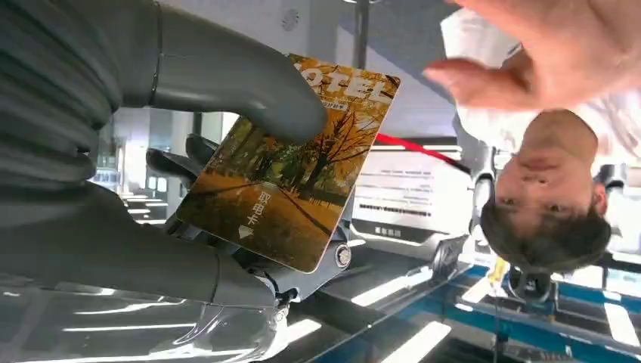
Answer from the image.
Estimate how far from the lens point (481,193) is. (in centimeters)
I'd say 166.8 cm.
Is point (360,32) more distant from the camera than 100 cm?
yes
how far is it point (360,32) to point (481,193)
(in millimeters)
Around 1096 mm.
